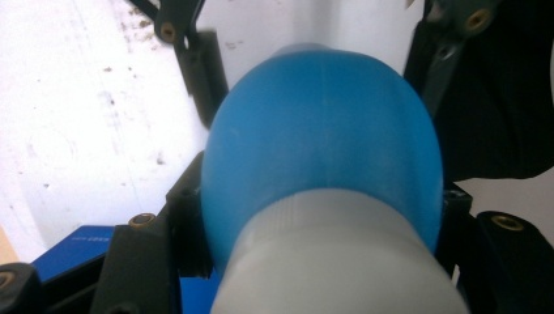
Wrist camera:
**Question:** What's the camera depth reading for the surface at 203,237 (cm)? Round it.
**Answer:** 9

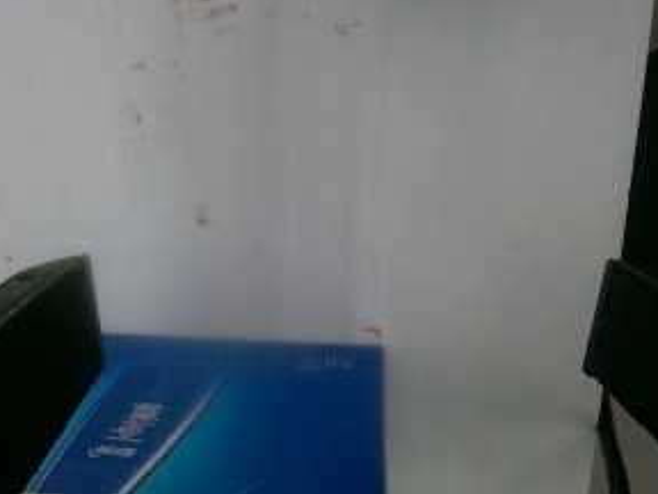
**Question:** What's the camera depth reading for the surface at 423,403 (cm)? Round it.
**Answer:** 34

